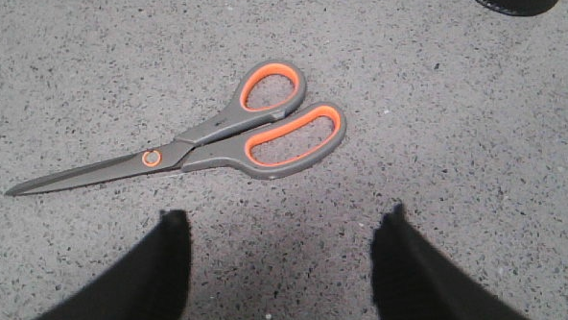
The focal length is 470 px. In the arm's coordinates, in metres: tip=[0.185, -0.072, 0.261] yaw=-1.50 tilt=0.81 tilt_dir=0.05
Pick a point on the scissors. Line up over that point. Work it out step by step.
Scissors: at (218, 137)
Spot straight below the gripper: (267, 299)
Offset right in the image ≈ -0.034 m
Offset up in the image ≈ 0.090 m
Image right, in the arm's axes = (cos(yaw), sin(yaw)) = (cos(-1.50), sin(-1.50)) = (0.071, -0.997)
Image up, in the arm's axes = (-sin(yaw), cos(yaw)) = (0.997, 0.071)
Move = offset right · image right + offset up · image up = -0.034 · (0.071, -0.997) + 0.090 · (0.997, 0.071) = (0.087, 0.040) m
Target = tip + move = (0.185, -0.072) + (0.087, 0.040) = (0.272, -0.032) m
Distance to move = √(0.087² + 0.040²) = 0.096 m
Lined up already (within 0.02 m)? 0.096 ≥ 0.02, so no
